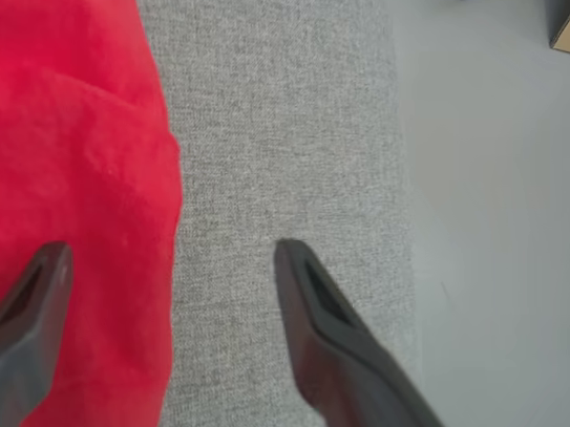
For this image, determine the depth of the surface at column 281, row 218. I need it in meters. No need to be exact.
About 0.17 m
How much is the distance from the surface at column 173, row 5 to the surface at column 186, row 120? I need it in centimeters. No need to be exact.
About 3 cm
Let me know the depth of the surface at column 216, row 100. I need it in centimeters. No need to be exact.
About 16 cm
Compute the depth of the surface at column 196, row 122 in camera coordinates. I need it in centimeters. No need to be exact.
About 16 cm
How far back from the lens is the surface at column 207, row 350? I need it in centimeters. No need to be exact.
About 15 cm
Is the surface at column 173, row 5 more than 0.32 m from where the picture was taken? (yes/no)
No
